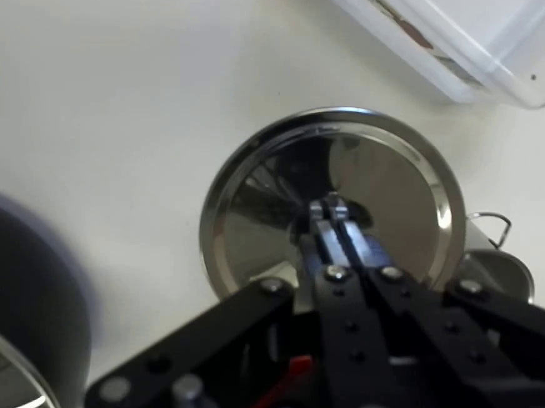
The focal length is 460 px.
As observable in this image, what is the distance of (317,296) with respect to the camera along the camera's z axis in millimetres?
118

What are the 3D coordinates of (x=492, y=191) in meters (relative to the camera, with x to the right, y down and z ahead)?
(0.155, -0.009, 0.331)

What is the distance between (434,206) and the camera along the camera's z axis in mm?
188

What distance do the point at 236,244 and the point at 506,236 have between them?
0.252 meters

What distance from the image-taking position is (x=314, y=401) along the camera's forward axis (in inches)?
3.43

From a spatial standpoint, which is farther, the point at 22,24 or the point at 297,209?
the point at 22,24

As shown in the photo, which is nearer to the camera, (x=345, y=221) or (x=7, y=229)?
(x=345, y=221)

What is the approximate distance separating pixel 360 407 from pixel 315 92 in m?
0.232

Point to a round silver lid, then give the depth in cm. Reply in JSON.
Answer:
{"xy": [394, 182], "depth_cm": 18.4}

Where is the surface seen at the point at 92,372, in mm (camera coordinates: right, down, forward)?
(-148, 139, 371)

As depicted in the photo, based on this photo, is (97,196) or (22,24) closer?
(22,24)

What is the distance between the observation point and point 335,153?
180 mm

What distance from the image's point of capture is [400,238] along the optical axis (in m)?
0.189

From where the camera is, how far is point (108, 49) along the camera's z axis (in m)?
0.256

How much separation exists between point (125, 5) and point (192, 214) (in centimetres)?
13.6

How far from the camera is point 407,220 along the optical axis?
188 mm

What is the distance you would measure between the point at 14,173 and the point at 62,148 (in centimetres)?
3.6

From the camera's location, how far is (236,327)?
0.104 m
